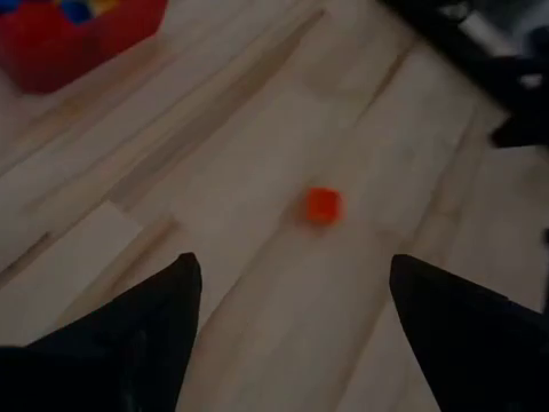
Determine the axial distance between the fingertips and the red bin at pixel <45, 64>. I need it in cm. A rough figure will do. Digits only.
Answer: 23
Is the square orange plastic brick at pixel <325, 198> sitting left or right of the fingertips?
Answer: right
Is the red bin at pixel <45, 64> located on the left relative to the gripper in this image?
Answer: yep
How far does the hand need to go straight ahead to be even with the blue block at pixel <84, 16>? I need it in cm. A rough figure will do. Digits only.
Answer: 27
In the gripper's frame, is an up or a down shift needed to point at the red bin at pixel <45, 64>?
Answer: up
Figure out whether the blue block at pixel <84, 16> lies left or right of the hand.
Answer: left
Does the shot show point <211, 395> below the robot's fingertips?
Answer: yep
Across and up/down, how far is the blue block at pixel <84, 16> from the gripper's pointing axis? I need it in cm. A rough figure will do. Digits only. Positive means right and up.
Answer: (-18, 11)
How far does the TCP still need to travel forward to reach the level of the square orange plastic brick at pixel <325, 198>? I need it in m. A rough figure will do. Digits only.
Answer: 0.28
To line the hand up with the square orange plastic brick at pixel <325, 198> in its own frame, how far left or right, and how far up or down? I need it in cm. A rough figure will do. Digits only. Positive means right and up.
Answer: (5, -7)
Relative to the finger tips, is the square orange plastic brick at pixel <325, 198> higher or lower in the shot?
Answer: higher
